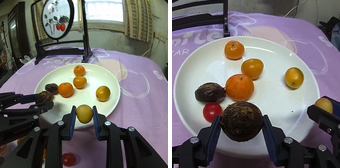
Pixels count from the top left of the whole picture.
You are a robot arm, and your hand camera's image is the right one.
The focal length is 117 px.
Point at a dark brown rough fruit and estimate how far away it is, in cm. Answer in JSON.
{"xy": [241, 121], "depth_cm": 10.5}
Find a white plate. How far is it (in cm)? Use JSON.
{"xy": [281, 55], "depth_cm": 25.1}
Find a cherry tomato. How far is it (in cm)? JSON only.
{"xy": [212, 111], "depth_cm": 14.9}
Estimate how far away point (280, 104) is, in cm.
19.2
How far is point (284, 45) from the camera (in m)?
0.288
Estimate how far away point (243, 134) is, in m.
0.106
